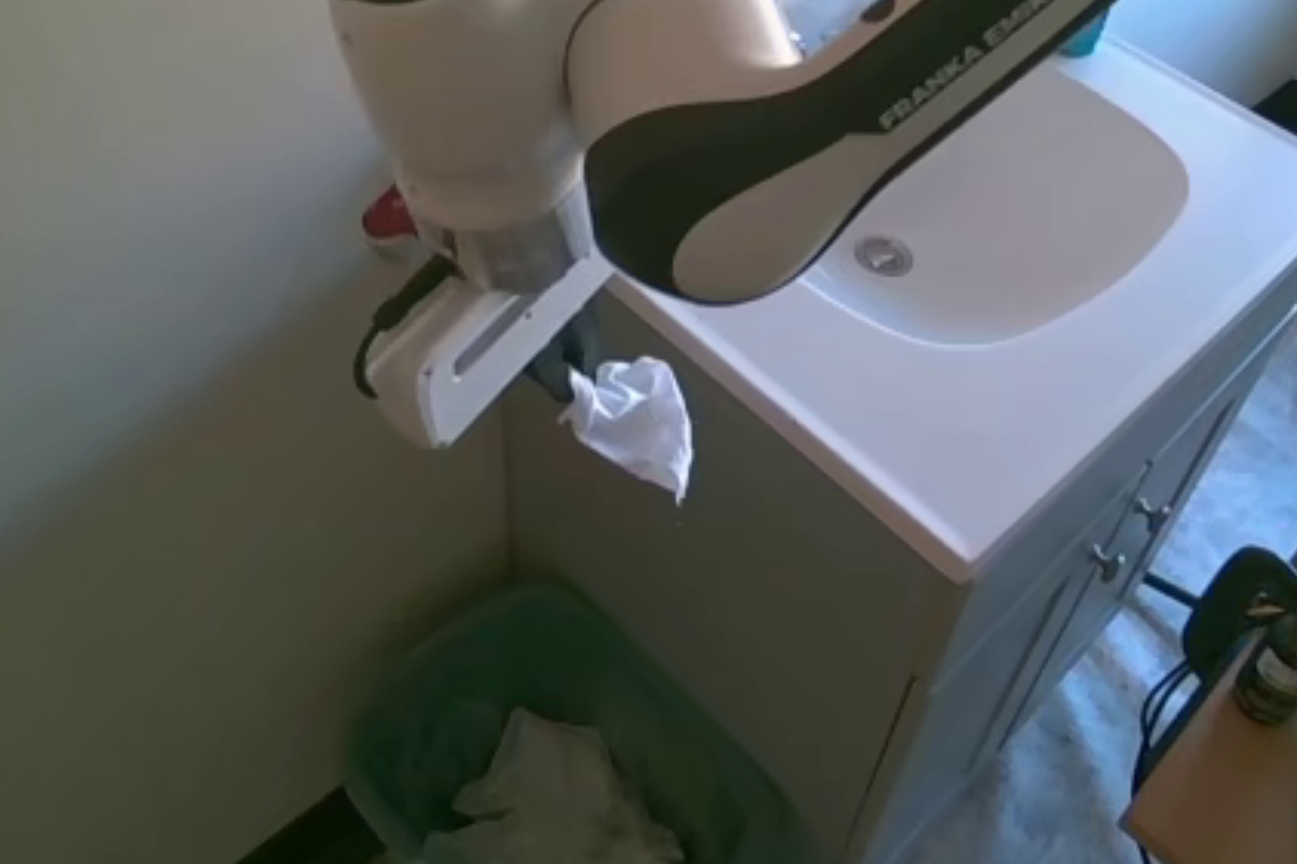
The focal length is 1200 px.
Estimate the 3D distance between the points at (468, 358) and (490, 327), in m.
0.018
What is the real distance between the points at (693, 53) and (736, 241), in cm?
7.4
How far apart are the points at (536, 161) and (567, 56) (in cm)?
4.8
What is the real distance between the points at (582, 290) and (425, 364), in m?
0.111
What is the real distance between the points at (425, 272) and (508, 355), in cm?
7.8
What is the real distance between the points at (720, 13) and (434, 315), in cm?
20.5
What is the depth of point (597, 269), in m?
0.648
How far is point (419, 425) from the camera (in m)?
0.577
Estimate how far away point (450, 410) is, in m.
0.592
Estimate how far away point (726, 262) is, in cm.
44.6
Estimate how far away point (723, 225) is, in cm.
43.5
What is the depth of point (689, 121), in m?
0.432
